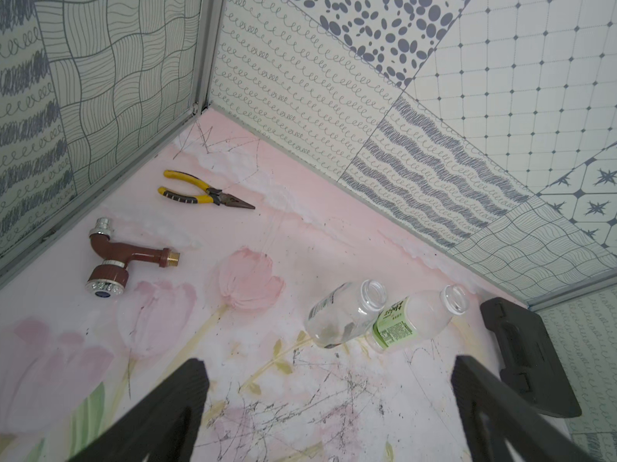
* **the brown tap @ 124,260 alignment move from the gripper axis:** left by 27.6 centimeters / down by 11.0 centimeters
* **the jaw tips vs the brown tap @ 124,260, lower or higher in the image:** lower
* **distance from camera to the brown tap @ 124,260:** 34.9 centimeters
